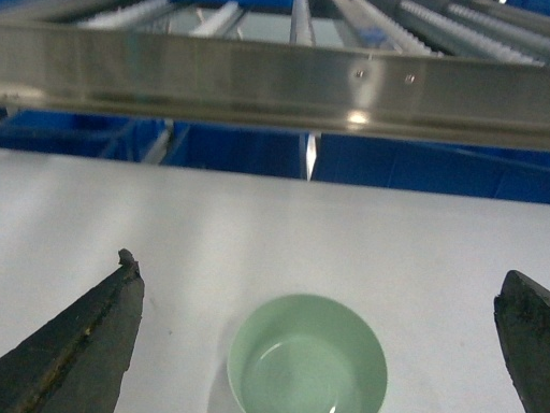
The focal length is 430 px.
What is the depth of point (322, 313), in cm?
36.9
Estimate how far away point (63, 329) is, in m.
0.07
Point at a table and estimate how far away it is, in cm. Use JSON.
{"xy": [59, 216], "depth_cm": 48.3}
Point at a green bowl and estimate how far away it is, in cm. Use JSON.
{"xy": [307, 365], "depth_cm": 36.2}
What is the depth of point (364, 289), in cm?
43.2
